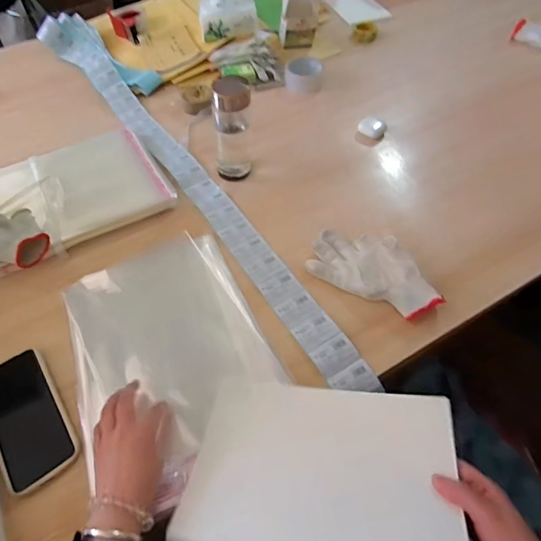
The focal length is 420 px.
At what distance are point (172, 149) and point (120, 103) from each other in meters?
0.209

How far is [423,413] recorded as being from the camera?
0.492 m

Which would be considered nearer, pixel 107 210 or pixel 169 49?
pixel 107 210

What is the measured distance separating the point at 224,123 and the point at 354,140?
0.280 meters

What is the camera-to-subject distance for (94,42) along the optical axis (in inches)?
39.85

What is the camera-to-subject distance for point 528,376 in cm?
100.3

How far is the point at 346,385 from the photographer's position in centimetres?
57.7

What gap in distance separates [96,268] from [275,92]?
1.827 ft

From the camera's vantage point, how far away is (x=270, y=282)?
2.145ft

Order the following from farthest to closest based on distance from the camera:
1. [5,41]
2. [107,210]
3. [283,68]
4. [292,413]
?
[5,41] → [283,68] → [107,210] → [292,413]

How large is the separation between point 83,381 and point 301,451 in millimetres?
289

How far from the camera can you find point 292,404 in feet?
1.790

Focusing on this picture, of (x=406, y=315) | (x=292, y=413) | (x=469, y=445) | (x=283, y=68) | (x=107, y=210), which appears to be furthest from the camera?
(x=469, y=445)

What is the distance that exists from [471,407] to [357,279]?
2.261ft

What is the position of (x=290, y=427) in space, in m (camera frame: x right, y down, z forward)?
(0.019, 0.179, 0.528)

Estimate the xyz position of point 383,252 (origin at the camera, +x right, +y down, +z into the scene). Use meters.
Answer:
(0.164, -0.031, 0.662)

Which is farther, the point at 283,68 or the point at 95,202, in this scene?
the point at 283,68

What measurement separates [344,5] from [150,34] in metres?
0.576

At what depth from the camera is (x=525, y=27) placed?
107.1 centimetres

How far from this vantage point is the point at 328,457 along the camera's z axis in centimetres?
49.8

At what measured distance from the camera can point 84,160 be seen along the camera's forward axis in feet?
2.493

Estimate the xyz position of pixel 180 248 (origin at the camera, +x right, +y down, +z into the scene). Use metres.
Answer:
(-0.151, -0.037, 0.676)

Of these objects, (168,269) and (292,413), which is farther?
(168,269)
